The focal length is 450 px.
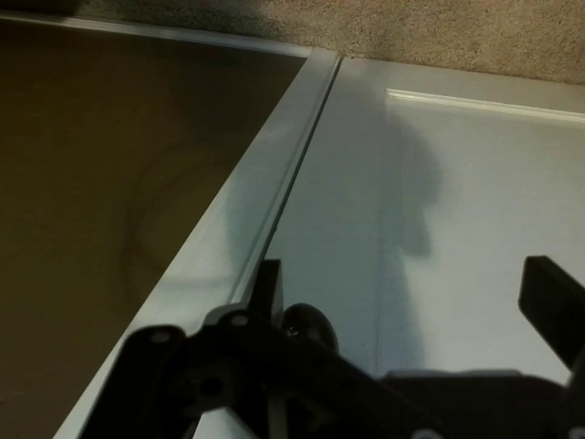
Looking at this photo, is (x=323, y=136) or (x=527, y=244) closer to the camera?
(x=527, y=244)

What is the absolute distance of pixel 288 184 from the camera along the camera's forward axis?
51.9 centimetres

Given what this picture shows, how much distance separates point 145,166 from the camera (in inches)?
21.00

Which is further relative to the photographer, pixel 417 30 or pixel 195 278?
pixel 417 30

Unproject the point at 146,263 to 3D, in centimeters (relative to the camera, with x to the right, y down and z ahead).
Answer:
(-12.5, 3.8, 39.4)

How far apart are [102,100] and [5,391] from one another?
1.647ft

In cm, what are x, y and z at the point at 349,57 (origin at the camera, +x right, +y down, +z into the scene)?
(13.0, -36.6, 100.7)

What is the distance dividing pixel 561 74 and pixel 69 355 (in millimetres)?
1067

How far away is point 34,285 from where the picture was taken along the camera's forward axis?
364 millimetres

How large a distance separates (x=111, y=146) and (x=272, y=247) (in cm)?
27.8

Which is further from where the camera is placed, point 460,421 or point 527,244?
point 527,244

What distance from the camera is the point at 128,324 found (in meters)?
0.34

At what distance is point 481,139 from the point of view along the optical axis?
2.232 ft

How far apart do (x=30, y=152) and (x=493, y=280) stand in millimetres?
527

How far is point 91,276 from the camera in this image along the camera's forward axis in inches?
14.77

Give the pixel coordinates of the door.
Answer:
[493,213]

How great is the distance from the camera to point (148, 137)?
23.53 inches

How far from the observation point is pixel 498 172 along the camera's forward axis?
0.59 metres

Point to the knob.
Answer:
(311, 326)
